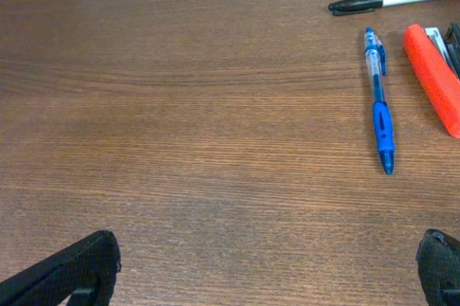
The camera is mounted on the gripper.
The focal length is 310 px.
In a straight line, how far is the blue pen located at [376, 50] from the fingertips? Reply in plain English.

roughly 8.4 in

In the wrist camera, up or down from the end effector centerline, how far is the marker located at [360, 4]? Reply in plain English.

Target offset 2.2 in up.

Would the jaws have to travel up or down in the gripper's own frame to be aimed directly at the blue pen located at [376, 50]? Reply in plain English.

You'd move up.

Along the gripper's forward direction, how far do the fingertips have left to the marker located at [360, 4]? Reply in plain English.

9.9 in along the approach axis.

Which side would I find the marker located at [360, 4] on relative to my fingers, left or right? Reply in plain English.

Right, I think.

